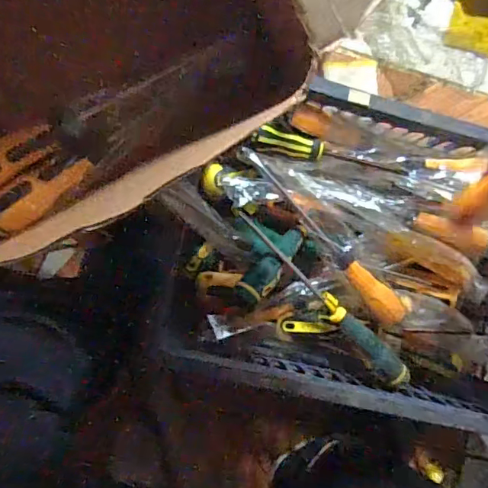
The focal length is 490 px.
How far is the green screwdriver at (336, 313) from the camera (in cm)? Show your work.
Opposite edges: (237, 214), (410, 374)
Actual span across the line of sight ~ 25.0 cm
Span in the image = sqrt((410 - 237)**2 + (374 - 214)**2) = 236 px
Distance from the camera = focal length * actual span / span in the image = 490 * 25.0 / 236 = 51.9 cm
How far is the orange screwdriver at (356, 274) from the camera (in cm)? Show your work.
Opposite edges: (243, 154), (404, 316)
Actual span across the line of sight ~ 24.4 cm
Span in the image = sqrt((404 - 243)**2 + (316 - 154)**2) = 228 px
Distance from the camera = focal length * actual span / span in the image = 490 * 24.4 / 228 = 52.4 cm
